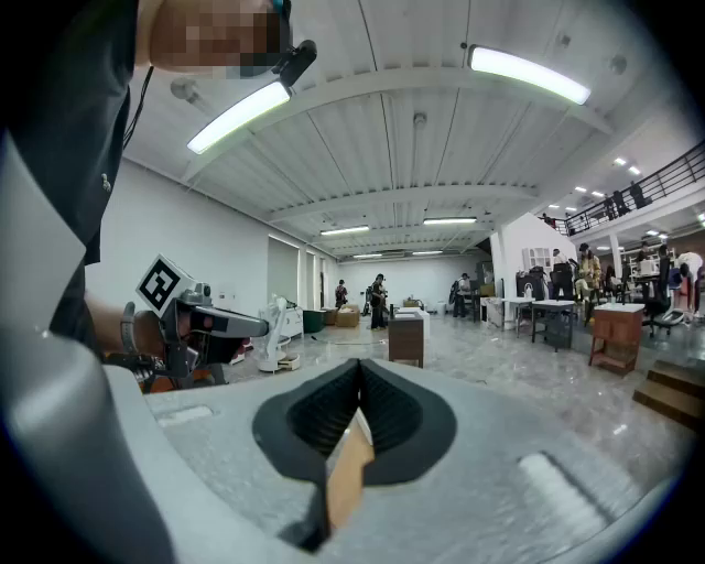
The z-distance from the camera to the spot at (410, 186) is 104.1 in.
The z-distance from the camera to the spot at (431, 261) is 205.1 in.
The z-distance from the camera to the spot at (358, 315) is 204.6 in.
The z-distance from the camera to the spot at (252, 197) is 105.0 in.
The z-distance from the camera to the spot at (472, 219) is 121.9 in.
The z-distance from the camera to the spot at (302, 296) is 190.6 in.
